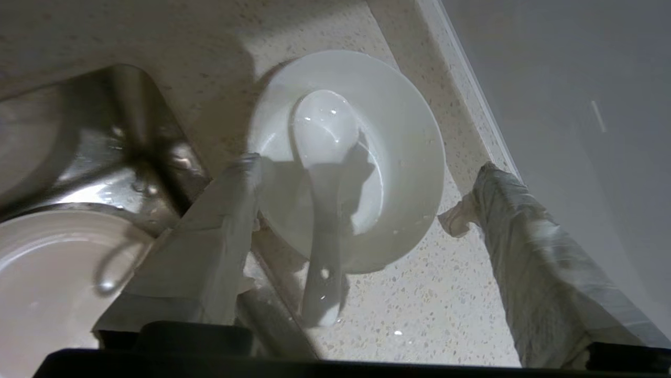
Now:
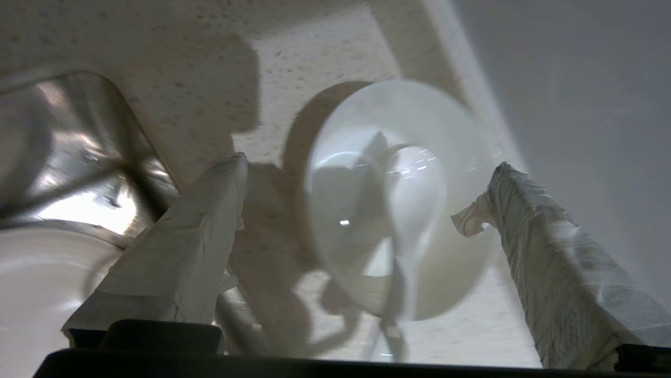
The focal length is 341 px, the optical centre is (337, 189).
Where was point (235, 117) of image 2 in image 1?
[252, 104]
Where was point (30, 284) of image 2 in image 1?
[62, 261]
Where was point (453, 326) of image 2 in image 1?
[444, 290]
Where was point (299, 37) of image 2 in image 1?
[306, 33]
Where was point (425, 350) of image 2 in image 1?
[419, 311]
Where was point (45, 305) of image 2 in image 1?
[75, 279]
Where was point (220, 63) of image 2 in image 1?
[238, 57]
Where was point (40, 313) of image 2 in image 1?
[71, 287]
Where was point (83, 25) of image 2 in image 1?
[124, 25]
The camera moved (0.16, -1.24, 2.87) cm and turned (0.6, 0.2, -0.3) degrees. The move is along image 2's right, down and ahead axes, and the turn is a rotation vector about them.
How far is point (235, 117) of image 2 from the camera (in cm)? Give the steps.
In image 1: (252, 104)
Lens distortion: small
With the camera's turn undone = (252, 104) rotated by (-0.6, -0.2, 0.3) degrees = (251, 107)
Shift in x = 251 - 235 = 16 px
Pixels from centre = 251 - 337 = -86 px
Depth = (focal length * move right - pixels from centre * move ahead) / shift = (341 * 0.16 - (-86) * 2.87) / 16 = (54.56 - (-246.82)) / 16 = 301.38 / 16 = 18.8 cm
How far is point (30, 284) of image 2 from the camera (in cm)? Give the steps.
In image 1: (62, 261)
Lens distortion: small
With the camera's turn undone = (62, 261) rotated by (-0.6, -0.2, 0.3) degrees = (59, 263)
Shift in x = 59 - 30 = 29 px
Pixels from centre = 59 - 337 = -278 px
Depth = (focal length * move right - pixels from centre * move ahead) / shift = (341 * 0.16 - (-278) * 2.87) / 29 = (54.56 - (-797.86)) / 29 = 852.42 / 29 = 29.4 cm
